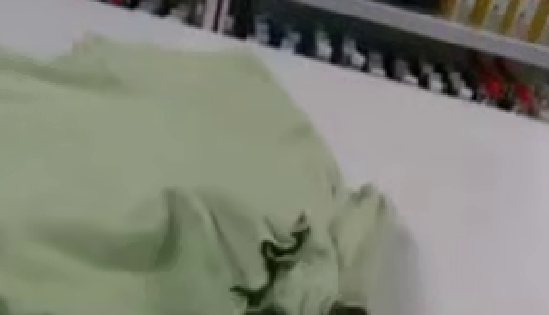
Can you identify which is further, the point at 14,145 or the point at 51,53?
the point at 51,53

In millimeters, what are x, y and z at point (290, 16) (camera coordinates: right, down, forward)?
(45, -357, 1666)

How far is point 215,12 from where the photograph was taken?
132.9 centimetres

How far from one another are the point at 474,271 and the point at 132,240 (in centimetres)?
19.8

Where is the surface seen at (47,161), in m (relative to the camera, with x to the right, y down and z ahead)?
(-0.119, 0.003, 0.343)

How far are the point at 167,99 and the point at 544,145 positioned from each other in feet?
1.200

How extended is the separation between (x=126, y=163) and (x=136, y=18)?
0.313 meters

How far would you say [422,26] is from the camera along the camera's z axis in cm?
142.0

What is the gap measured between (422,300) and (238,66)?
10.24 inches

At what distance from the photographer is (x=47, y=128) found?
377 mm

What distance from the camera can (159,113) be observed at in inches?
16.81

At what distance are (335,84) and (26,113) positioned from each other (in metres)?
0.303

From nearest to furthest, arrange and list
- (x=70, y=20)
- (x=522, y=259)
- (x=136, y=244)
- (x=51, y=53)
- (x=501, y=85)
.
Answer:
(x=136, y=244)
(x=522, y=259)
(x=51, y=53)
(x=70, y=20)
(x=501, y=85)

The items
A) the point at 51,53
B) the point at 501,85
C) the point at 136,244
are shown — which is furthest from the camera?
the point at 501,85

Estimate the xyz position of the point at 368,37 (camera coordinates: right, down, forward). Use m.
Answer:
(0.247, -0.309, 1.678)

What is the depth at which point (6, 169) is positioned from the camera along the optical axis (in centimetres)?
33.1

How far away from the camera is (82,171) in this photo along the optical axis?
340 mm

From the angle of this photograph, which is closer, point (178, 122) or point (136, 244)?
point (136, 244)

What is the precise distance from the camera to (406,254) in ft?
1.185

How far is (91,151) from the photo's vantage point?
362mm

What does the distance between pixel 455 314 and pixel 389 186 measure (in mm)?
134

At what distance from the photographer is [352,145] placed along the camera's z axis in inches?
19.10

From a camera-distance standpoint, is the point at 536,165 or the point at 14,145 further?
the point at 536,165
